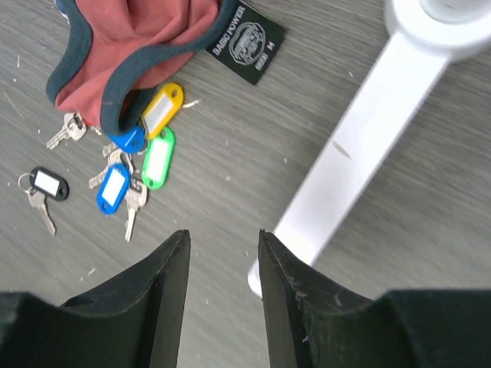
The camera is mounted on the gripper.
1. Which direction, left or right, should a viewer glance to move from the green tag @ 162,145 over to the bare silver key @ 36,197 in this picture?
left
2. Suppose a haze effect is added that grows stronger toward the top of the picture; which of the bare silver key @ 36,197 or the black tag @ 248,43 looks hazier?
the black tag
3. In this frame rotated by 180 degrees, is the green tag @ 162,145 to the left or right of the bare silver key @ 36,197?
left
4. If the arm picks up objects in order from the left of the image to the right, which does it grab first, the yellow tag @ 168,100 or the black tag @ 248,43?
the yellow tag
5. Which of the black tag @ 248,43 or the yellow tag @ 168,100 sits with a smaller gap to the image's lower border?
the yellow tag
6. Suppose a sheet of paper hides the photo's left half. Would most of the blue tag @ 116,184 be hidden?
yes
